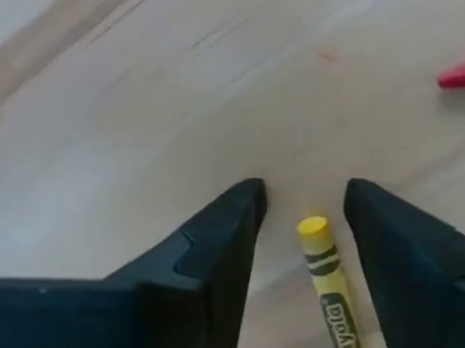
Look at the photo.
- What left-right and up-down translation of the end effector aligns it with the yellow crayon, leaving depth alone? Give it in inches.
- 0.1 in to the right, 0.4 in down
